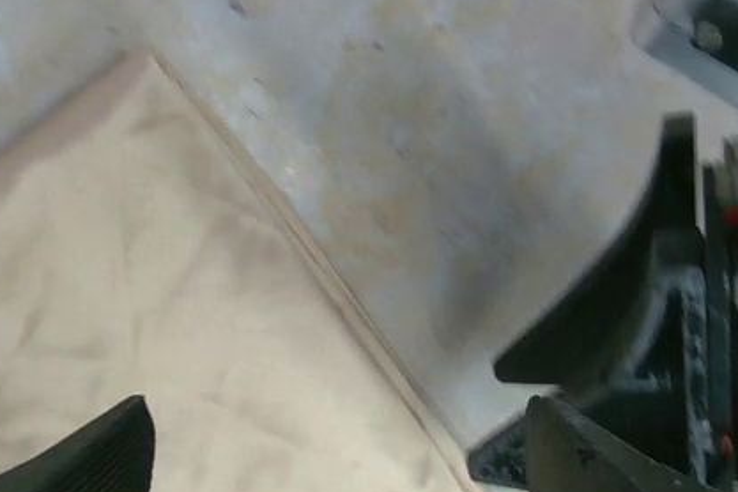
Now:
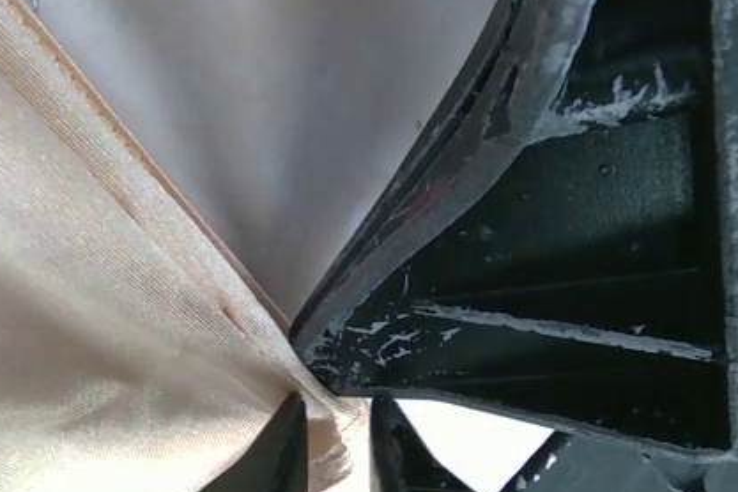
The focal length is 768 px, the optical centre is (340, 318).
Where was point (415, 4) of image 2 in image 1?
[522, 325]
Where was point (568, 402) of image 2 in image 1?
moved
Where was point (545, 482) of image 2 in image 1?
out of view
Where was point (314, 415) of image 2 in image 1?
out of view
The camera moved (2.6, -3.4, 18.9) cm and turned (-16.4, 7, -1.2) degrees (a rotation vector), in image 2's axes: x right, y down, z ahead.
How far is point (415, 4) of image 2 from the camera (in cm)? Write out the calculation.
In image 1: (522, 325)
Lens distortion: small
Corrected for the turn = (522, 325) rotated by (16.4, -7, 1.2) degrees = (432, 105)
Shift in y = 105 − 4 = 101 px
Pixels from centre = 105 − 318 = -213 px
Depth = (focal length × move down − pixels from centre × move ahead) ÷ shift = (768 × (-3.4) − (-213) × 18.9) ÷ 101 = (-2611.2 − (-4025.7)) ÷ 101 = 1414.5 ÷ 101 = 14.0 cm
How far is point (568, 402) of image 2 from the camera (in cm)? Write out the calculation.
In image 1: it moved, so can't triangulate
Depth by eye ≈ 12.7 cm
